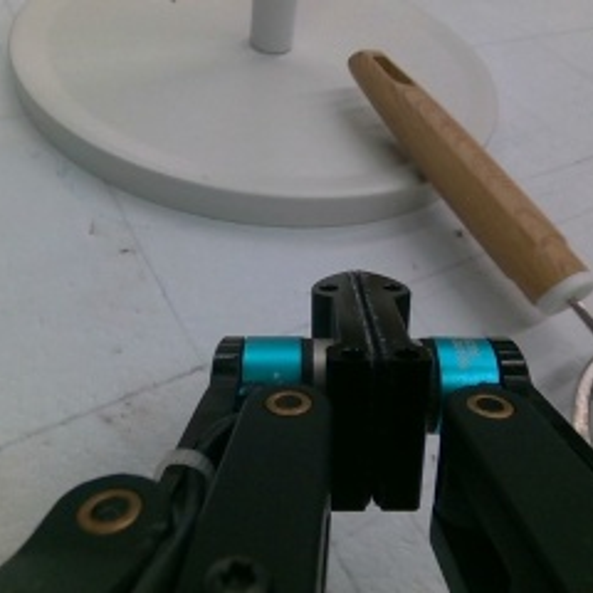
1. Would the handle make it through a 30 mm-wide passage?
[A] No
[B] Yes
B
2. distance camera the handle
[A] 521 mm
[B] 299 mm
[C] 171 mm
C
